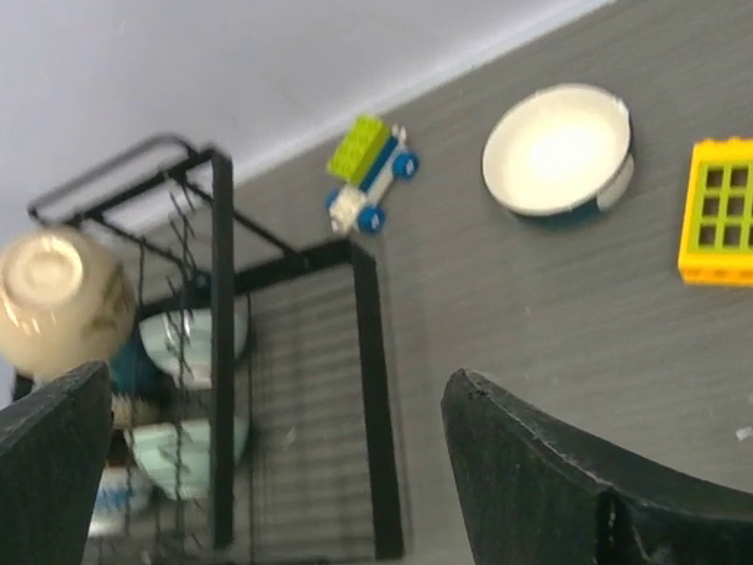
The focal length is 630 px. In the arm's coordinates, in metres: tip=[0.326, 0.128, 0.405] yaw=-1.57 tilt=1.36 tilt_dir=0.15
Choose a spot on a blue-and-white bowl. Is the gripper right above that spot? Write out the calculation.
Blue-and-white bowl: at (556, 158)
Going straight down, the gripper lands at: (610, 525)
Offset right in the picture ≈ 0.024 m (measured parallel to the ground, though from here the point appears left of the landing spot)
Offset up in the picture ≈ 0.280 m
Picture right, in the arm's axes = (cos(yaw), sin(yaw)) = (cos(-1.57), sin(-1.57)) = (0.001, -1.000)
Picture up, in the arm's axes = (-sin(yaw), cos(yaw)) = (1.000, 0.001)
Move = offset right × picture right + offset up × picture up = 0.024 × (0.001, -1.000) + 0.280 × (1.000, 0.001) = (0.280, -0.024) m
Goal = tip + move = (0.326, 0.128) + (0.280, -0.024) = (0.606, 0.104) m
Distance to move = √(0.280² + (-0.024)²) = 0.281 m
Lined up (within 0.02 m)? 0.281 ≥ 0.02, so no
